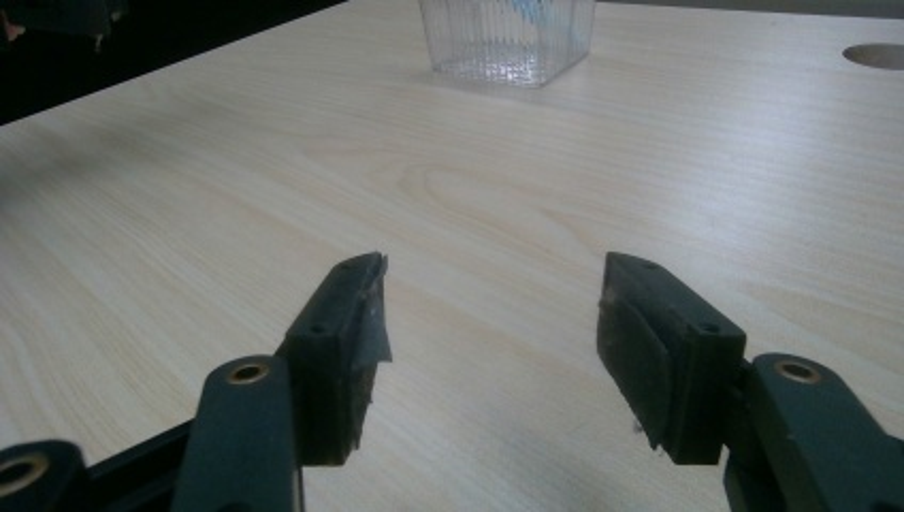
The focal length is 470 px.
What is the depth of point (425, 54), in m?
0.395
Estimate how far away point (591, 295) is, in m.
0.172
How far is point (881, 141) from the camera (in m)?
0.228
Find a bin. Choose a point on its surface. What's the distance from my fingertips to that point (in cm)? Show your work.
Where the fingertips would meet: at (487, 282), depth ≈ 11.2 cm
Bin: at (506, 39), depth ≈ 30.6 cm
Ahead = object depth − fingertip depth = 30.6 − 11.2 = 19.4 cm
Right of the fingertips ≈ 2.8 cm
Down from the fingertips ≈ -15.0 cm
Straight-line distance = √(ahead² + right² + down²) = √(19.4² + 2.8² + (-15.0)²) = 24.7 cm
